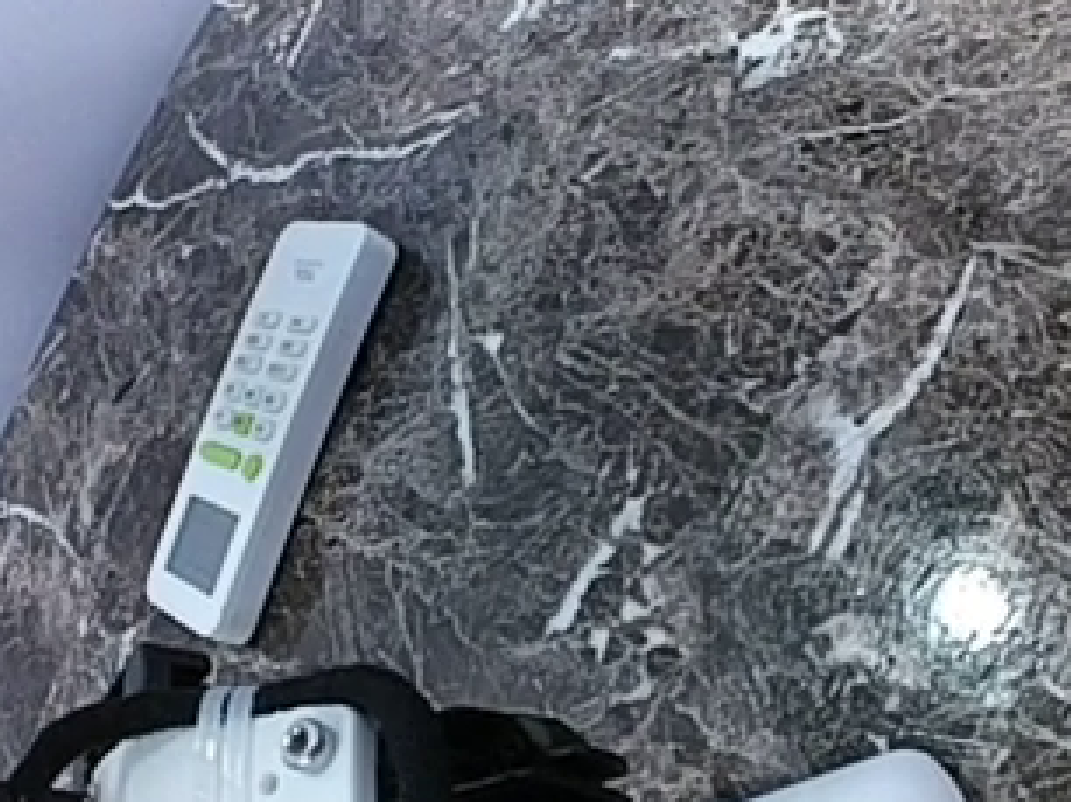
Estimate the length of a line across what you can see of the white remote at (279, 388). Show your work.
Actual size: about 13.6 cm
Edge pixels: (190, 627), (342, 224)
Size in pixels = sqrt((342 - 190)^2 + (627 - 224)^2) = 431 px
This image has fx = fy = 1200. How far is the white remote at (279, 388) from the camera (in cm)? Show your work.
Depth = focal length * actual size / size in pixels = 1200 * 13.6 / 431 = 37.9 cm
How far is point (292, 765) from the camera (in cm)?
14.5
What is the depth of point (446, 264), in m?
0.35
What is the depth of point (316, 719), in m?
0.15
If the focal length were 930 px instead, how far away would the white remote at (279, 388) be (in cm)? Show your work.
Depth = focal length * actual size / size in pixels = 930 * 13.6 / 431 = 29.3 cm
